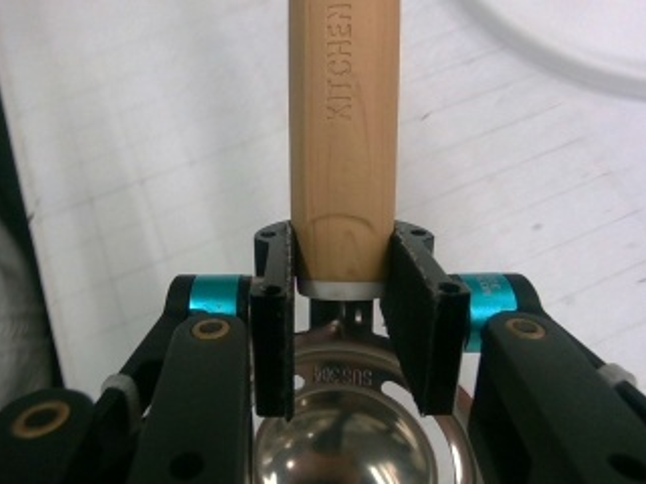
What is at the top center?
It is a light wooden handle with lettering pressed into it.
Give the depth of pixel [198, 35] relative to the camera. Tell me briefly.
219 mm.
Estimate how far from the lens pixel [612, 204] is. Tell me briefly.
194 mm, roughly.
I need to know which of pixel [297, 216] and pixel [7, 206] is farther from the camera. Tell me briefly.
Pixel [7, 206] is more distant.
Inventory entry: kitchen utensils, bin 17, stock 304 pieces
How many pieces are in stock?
There are 304 pieces in stock.
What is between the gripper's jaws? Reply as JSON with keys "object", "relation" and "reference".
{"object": "wooden handle", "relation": "between", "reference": "gripper jaws"}
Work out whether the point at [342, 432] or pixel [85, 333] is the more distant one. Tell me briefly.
Pixel [85, 333] is further away.
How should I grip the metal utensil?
Hold it firmly by its handle.
